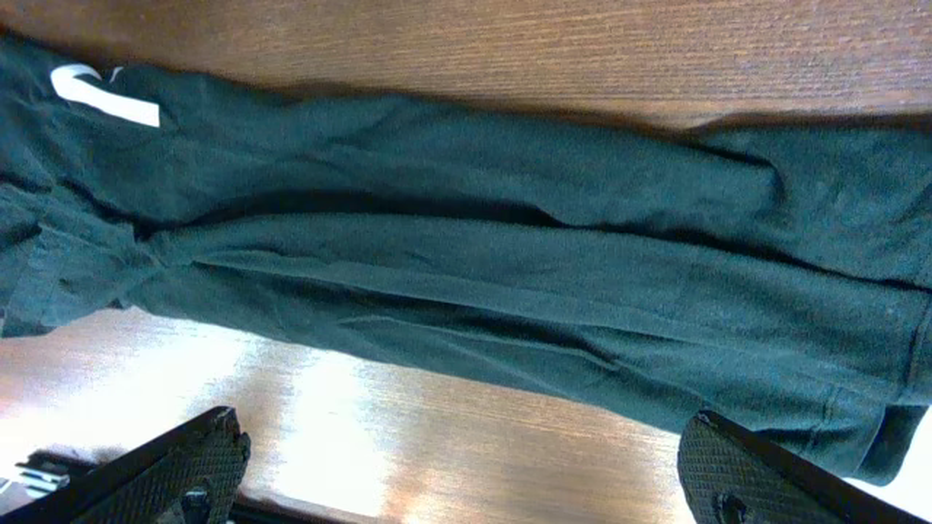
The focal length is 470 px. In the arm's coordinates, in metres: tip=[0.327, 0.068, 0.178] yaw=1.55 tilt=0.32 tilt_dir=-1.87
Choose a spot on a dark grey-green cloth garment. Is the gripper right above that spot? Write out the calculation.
Dark grey-green cloth garment: at (656, 278)
Where the gripper would land: (565, 218)
Error right in the image ≈ 0.050 m
Error up in the image ≈ -0.027 m
Image right, in the arm's axes = (cos(yaw), sin(yaw)) = (cos(1.55), sin(1.55)) = (0.021, 1.000)
Image up, in the arm's axes = (-sin(yaw), cos(yaw)) = (-1.000, 0.021)
Move = error right * image right + error up * image up = 0.050 * (0.021, 1.000) + (-0.027) * (-1.000, 0.021) = (0.028, 0.049) m
New position = tip + move = (0.327, 0.068) + (0.028, 0.049) = (0.355, 0.117) m
Length of the move = sqrt(0.028^2 + 0.049^2) = 0.056 m
Lined up (within 0.02 m)? 0.056 >= 0.02, so no
